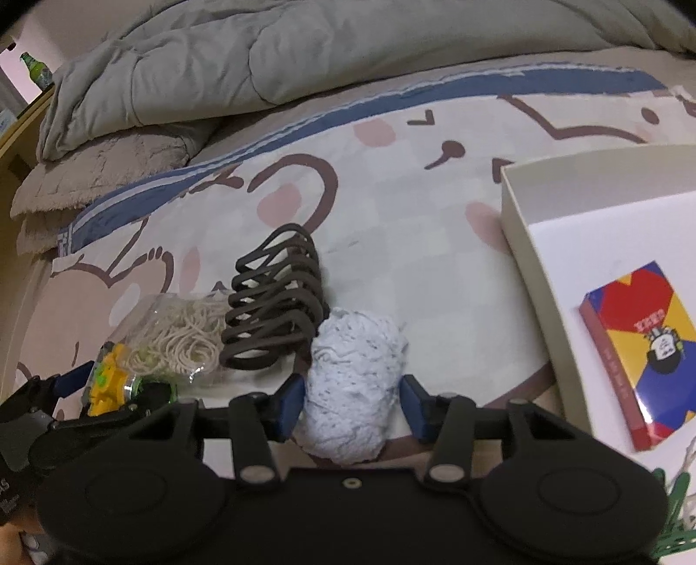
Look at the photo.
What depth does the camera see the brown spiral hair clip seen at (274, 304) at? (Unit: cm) About 16.9 cm.
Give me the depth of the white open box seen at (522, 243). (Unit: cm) Its depth is about 14.9 cm.
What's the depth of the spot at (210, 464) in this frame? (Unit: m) Somewhere near 0.176 m.
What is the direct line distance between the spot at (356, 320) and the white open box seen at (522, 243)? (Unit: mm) Somewhere around 94 mm.
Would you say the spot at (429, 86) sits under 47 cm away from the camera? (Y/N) Y
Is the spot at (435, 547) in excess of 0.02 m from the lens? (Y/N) Y
